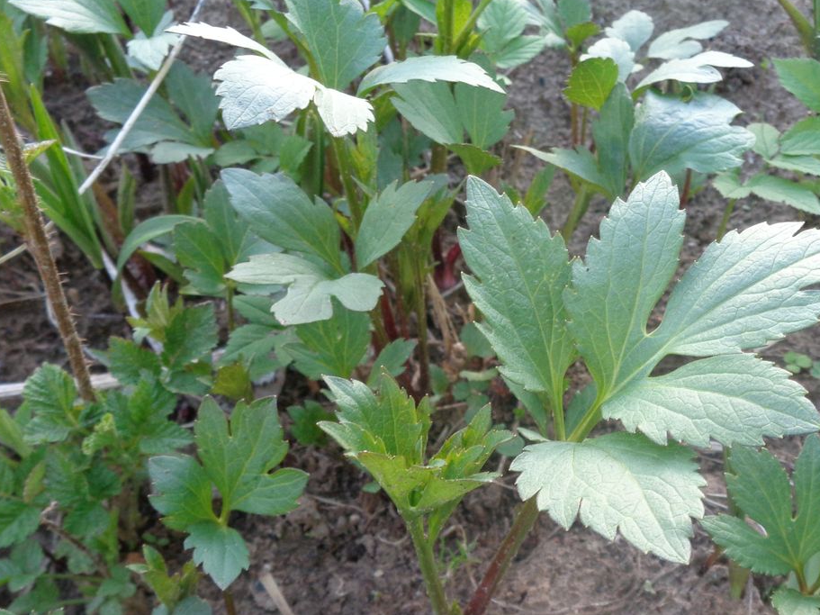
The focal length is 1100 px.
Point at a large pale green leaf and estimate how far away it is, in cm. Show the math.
Position in the image: (625, 284)
Edge pixels: (599, 397), (655, 175)
Size in pixels = √((655 - 599)² + (397 - 175)²) = 229 px
Real size ≈ 7.6 cm
Depth = focal length × real size / size in pixels = 1100 × 7.6 / 229 = 36.5 cm
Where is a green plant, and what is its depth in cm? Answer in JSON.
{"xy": [620, 378], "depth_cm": 37.1}
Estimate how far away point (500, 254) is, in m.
0.368
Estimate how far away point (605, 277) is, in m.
0.365
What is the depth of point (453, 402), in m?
0.516
